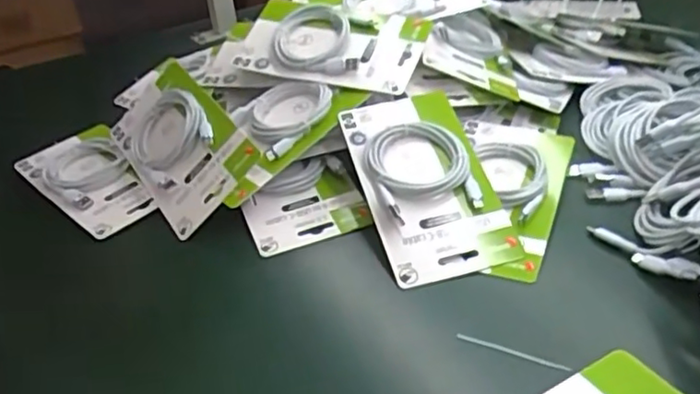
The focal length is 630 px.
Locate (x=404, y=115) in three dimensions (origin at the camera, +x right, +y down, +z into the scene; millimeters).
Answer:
(48, -73, 565)

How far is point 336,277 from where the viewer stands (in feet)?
2.32

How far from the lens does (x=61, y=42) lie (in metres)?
1.48

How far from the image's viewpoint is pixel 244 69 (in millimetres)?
628

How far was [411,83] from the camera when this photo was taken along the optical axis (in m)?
0.61

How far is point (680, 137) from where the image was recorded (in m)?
0.51

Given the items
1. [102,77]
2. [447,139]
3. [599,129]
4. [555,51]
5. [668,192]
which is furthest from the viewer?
[102,77]

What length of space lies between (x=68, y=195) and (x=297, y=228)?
0.23 meters

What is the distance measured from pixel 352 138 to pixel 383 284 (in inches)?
8.89

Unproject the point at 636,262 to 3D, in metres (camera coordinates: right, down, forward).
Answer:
(0.206, 0.047, 0.457)

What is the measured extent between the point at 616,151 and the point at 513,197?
11.0 cm

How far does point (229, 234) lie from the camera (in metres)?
0.54

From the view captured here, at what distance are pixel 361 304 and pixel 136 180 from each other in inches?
11.12

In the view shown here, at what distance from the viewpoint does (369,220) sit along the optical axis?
0.53 m

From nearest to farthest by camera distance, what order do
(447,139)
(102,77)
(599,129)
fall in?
(447,139), (599,129), (102,77)

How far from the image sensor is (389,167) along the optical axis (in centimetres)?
53.1

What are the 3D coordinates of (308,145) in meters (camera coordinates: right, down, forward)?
(-0.037, -0.046, 0.557)

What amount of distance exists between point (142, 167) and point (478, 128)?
0.32 m

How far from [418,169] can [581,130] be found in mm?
177

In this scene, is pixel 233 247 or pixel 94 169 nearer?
pixel 233 247

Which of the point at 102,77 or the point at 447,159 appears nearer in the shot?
the point at 447,159

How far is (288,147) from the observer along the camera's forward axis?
1.797 feet

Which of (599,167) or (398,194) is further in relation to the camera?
(599,167)
